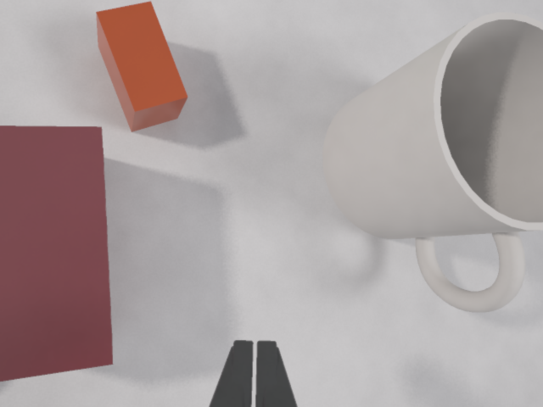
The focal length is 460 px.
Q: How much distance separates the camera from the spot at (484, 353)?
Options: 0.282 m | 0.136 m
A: 0.282 m
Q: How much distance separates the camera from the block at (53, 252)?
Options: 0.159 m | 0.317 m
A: 0.159 m
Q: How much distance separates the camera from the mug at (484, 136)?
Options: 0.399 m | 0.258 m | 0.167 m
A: 0.258 m
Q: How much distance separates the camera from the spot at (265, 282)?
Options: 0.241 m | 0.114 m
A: 0.241 m
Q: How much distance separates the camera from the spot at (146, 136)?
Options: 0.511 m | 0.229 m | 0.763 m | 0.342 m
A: 0.229 m
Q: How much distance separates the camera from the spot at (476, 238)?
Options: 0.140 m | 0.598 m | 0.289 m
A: 0.289 m
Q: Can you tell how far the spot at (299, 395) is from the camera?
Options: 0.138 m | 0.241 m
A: 0.241 m
